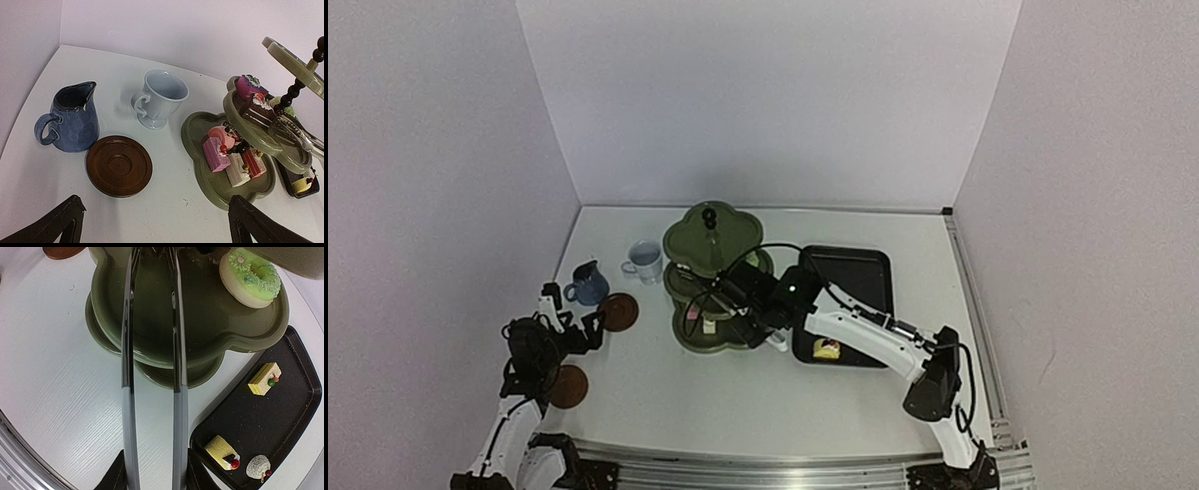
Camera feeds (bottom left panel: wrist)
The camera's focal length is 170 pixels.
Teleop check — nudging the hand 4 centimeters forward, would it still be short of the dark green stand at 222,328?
Yes
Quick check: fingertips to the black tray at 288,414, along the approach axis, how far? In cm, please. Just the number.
17.5
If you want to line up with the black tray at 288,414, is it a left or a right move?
right
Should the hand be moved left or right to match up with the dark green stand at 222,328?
right
